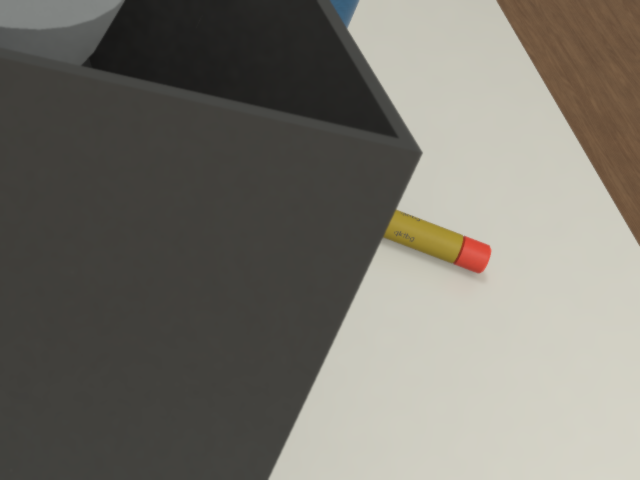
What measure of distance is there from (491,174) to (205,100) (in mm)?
359

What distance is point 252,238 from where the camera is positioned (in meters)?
0.395

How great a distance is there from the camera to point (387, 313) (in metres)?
0.576

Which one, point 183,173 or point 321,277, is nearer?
point 183,173

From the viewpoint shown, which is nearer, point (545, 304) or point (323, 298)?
point (323, 298)

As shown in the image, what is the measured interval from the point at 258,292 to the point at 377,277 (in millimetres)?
195

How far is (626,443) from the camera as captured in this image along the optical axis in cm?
56.3

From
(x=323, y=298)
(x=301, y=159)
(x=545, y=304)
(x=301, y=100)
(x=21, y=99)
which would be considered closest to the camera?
(x=21, y=99)

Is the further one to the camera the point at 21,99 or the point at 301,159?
the point at 301,159

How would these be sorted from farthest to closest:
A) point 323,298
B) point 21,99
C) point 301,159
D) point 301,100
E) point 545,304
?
point 545,304 → point 301,100 → point 323,298 → point 301,159 → point 21,99

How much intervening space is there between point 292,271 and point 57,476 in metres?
0.082

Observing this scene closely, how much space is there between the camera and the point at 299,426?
1.627ft

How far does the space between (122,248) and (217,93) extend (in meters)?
0.137

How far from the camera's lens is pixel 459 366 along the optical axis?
0.564 metres

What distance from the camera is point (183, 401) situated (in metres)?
0.418

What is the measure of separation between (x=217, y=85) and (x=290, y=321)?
126 millimetres

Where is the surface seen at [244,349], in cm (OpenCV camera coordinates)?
(-1.9, 2.8, 41.3)

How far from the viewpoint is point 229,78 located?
507mm

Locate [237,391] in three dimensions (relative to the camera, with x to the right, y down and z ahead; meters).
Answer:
(-0.021, 0.039, 0.420)

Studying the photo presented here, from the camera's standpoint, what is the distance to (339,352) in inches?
21.31

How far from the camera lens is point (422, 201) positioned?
2.184ft

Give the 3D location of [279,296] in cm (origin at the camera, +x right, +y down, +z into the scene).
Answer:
(-1.0, 1.4, 40.7)

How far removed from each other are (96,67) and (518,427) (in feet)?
0.730
